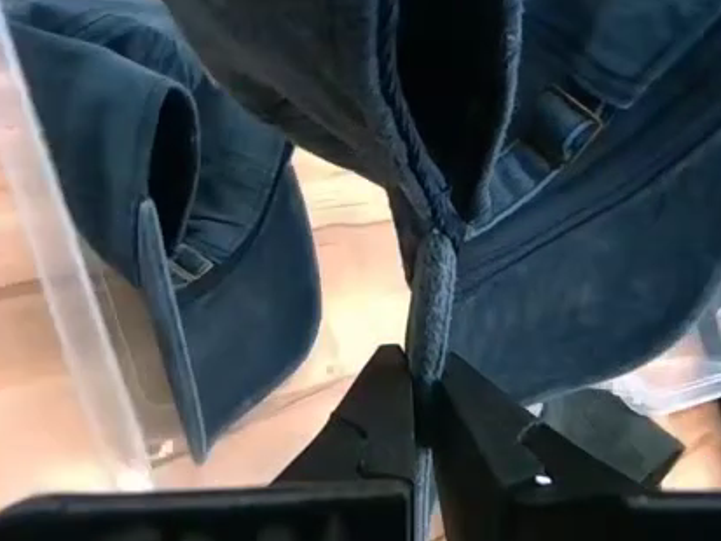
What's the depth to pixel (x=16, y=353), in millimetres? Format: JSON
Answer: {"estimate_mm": 292}
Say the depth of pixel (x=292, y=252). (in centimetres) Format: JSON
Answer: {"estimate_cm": 35.6}
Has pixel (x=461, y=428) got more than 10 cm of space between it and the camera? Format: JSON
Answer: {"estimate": false}
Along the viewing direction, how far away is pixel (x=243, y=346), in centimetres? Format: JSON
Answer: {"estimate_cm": 33.6}
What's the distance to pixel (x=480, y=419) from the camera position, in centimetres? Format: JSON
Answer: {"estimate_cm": 7.5}
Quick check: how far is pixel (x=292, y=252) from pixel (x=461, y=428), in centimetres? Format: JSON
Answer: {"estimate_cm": 28.8}
